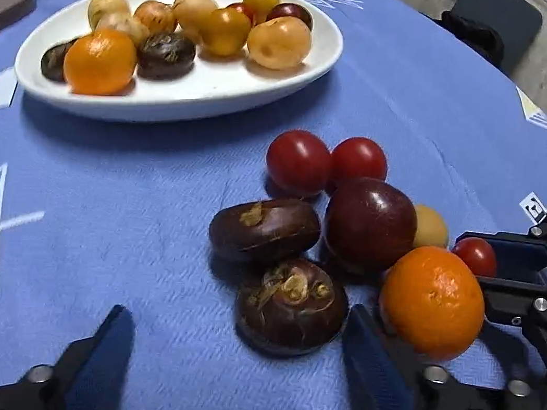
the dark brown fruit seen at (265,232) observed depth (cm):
10.6
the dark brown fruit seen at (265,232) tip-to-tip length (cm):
4.0
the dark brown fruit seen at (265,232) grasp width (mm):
21
